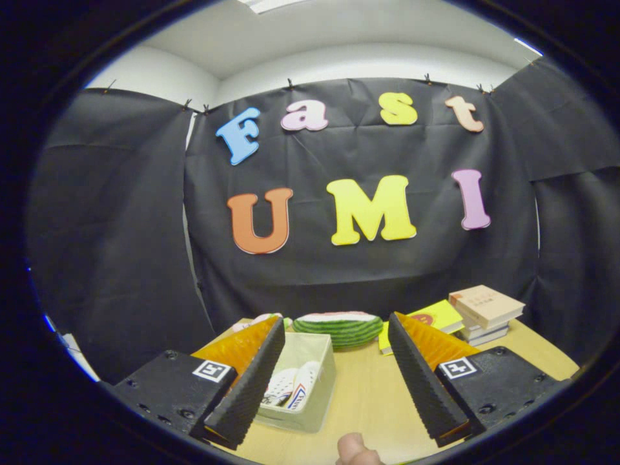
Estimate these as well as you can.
i need the depth for the green-striped round cushion at pixel 340,327
Measure in m.
0.559m
Guess how far the yellow book at pixel 436,318 is from the lens. Measure in m.
0.521m
How far does the camera sit from the spot at pixel 371,359? Measure in m.
0.511m
what is distance of the spot at pixel 186,256 to the camera
Measure in m.
0.944m
